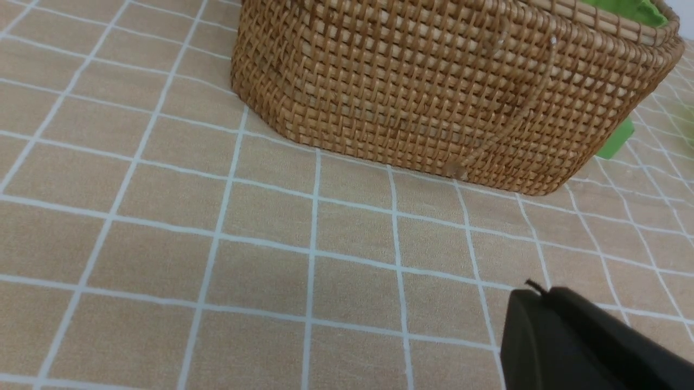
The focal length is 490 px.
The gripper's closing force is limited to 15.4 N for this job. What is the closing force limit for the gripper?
15.4 N
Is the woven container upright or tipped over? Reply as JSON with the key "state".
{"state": "upright"}
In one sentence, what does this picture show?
It shows a brown woven basket resting on a tan surface with a white grid pattern, with a dark gripper part at the lower right.
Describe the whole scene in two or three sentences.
A brown woven basket sits on a surface covered in a tan and white grid pattern. Something green shows at the basket's top right and more green is visible behind it. A dark, out-of-focus shape, likely part of the gripper, fills the lower right corner.
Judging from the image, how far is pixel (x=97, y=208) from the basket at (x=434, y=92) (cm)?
About 17.9 centimetres.
